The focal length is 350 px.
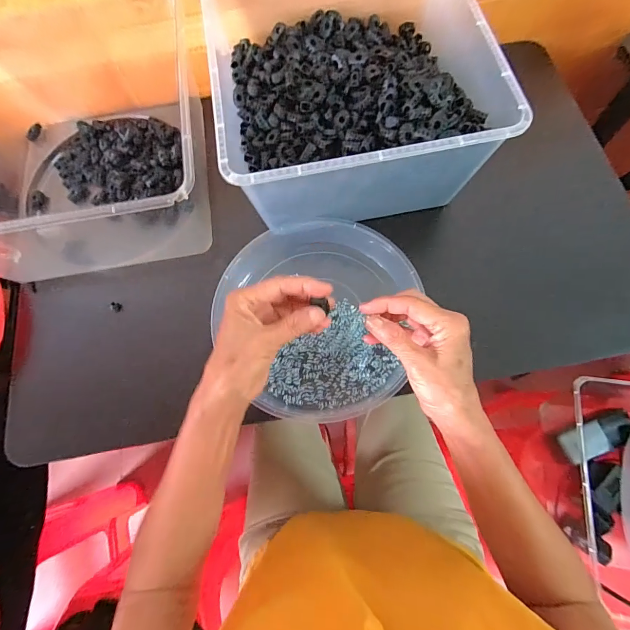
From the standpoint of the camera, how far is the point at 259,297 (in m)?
0.285

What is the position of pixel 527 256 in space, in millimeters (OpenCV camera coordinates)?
(341, -94, 571)

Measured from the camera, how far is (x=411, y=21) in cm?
48.1

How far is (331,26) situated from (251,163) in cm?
22.4

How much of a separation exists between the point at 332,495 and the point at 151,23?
28.01 inches

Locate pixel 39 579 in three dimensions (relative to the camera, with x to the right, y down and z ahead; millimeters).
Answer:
(-775, 744, 997)

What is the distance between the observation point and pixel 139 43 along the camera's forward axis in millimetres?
471

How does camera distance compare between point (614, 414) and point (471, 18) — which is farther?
point (614, 414)

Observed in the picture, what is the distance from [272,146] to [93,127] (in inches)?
12.49

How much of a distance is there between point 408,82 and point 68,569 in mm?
1472

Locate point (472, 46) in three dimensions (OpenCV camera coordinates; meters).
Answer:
(0.172, -0.293, 0.387)

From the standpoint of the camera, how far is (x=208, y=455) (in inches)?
11.58

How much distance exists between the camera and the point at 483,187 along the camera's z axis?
0.598m

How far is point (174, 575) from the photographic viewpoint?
29.6cm

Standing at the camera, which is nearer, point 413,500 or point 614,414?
point 413,500

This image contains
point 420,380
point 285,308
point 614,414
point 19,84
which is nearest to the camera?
point 420,380

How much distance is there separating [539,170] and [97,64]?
653 mm

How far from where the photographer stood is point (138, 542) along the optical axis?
30.8 cm

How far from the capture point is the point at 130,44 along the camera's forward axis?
0.470m

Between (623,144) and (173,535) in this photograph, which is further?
(623,144)

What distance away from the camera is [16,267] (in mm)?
475

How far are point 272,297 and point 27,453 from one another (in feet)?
1.169

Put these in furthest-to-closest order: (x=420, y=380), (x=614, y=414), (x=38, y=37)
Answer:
(x=614, y=414), (x=38, y=37), (x=420, y=380)
